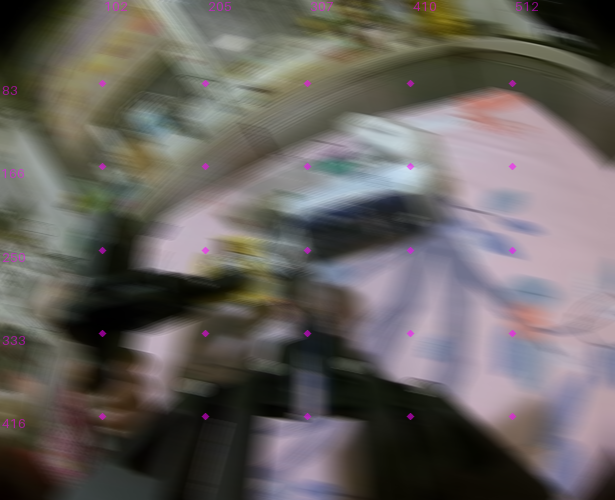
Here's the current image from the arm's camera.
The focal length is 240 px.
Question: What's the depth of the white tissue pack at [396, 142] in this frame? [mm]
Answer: Measured from the camera, the white tissue pack at [396, 142] is 177 mm away.

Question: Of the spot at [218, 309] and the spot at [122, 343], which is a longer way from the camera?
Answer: In this photo, of the spot at [218, 309] and the spot at [122, 343], the more distant one is the spot at [218, 309].

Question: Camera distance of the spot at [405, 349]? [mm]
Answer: In camera coordinates, the spot at [405, 349] has a depth of 142 mm.

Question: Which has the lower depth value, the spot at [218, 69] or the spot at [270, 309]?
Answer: Measured from the camera, the closer of the spot at [218, 69] and the spot at [270, 309] is the spot at [270, 309].

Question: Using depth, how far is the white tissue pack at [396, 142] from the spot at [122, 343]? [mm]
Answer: The distance from the white tissue pack at [396, 142] to the spot at [122, 343] is 281 mm.

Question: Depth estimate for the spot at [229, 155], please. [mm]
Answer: The depth of the spot at [229, 155] is 622 mm.

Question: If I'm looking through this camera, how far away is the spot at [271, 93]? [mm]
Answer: The spot at [271, 93] lies at roughly 542 mm from the camera.

